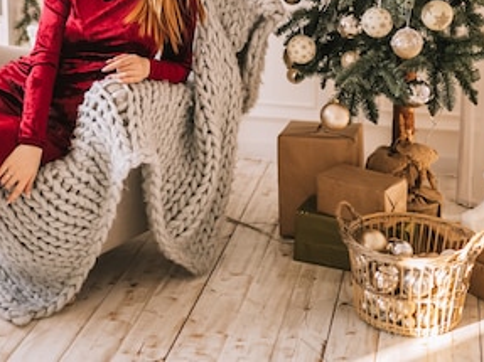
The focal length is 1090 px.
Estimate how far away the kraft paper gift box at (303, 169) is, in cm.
325.0
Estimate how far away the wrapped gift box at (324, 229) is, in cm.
310.9
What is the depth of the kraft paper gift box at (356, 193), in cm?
304.3
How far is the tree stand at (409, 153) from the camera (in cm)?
326.2
